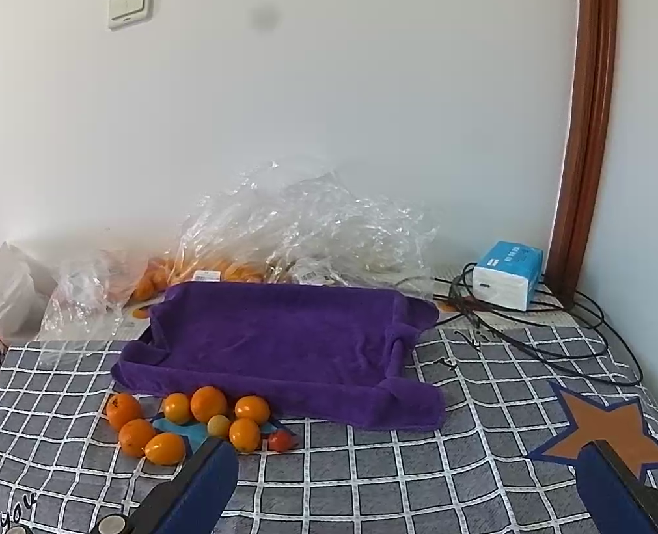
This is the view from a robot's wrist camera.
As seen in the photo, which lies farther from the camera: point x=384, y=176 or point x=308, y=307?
point x=384, y=176
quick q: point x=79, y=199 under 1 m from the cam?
Yes
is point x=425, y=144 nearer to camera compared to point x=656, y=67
No
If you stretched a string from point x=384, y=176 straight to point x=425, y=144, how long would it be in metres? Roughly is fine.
0.09
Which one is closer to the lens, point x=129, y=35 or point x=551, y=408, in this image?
point x=551, y=408
